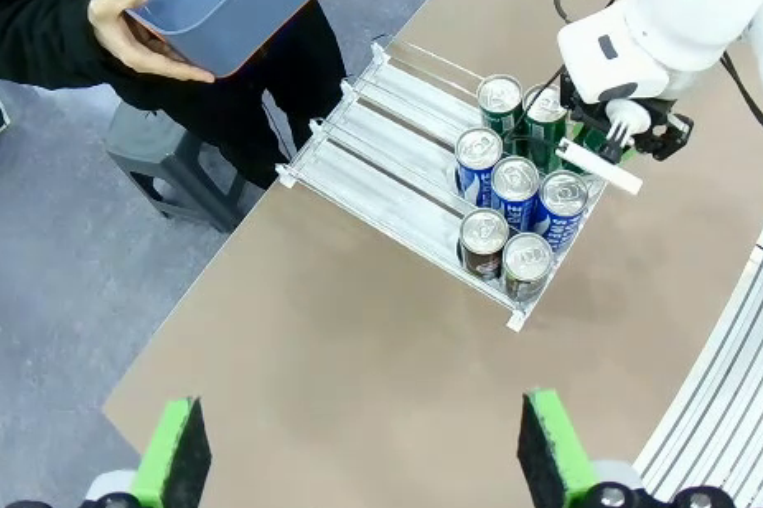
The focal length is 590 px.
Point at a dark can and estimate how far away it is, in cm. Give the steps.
Position in the image: (485, 231)
Edge pixels: (460, 238), (503, 247)
Size in pixels = √((503 - 460)² + (247 - 238)²) = 44 px
Real size ≈ 4.7 cm
Distance = focal length × real size / size in pixels = 590 × 4.7 / 44 = 63.0 cm
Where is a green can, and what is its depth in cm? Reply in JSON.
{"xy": [544, 117], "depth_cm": 62.0}
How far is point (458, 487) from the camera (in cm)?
64.4
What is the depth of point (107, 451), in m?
1.639
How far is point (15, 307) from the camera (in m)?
1.875
